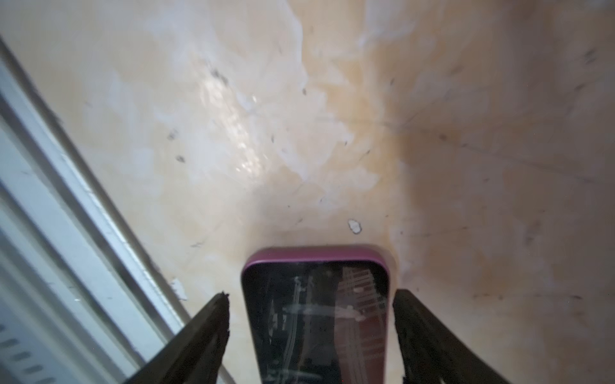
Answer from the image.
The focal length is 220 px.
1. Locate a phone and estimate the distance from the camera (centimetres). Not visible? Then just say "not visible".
316,316, 10.7 cm
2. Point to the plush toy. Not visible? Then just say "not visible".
not visible
